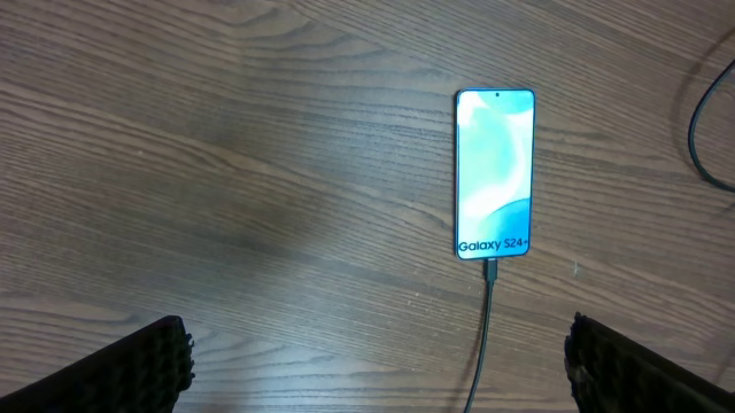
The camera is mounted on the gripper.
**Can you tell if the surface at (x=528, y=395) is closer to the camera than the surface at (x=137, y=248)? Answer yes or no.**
No

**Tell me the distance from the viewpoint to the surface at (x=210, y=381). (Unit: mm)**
345 mm

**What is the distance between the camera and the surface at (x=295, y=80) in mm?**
312 mm

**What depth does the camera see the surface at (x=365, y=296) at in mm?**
355 mm

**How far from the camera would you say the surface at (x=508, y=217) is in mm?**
354 mm

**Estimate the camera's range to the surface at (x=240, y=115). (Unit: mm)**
310 mm

